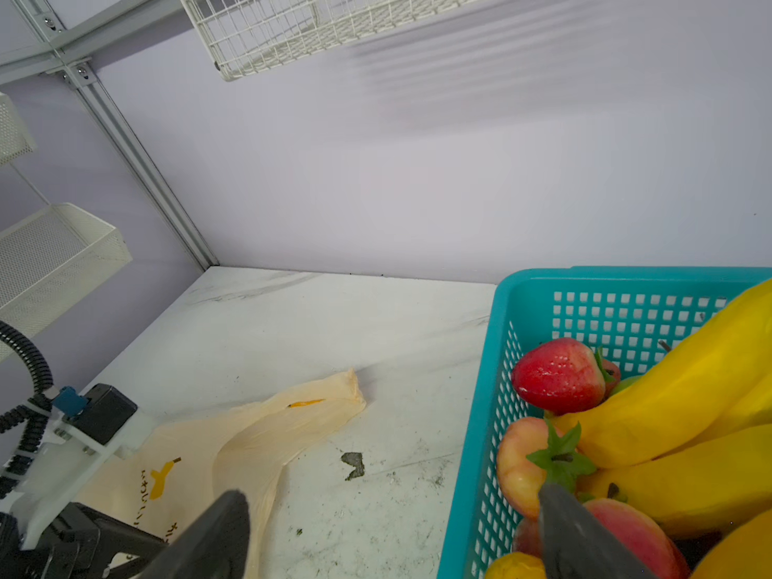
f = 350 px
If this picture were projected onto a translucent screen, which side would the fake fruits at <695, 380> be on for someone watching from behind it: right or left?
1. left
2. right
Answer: 1
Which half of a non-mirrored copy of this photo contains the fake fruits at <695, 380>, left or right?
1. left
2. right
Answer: 2
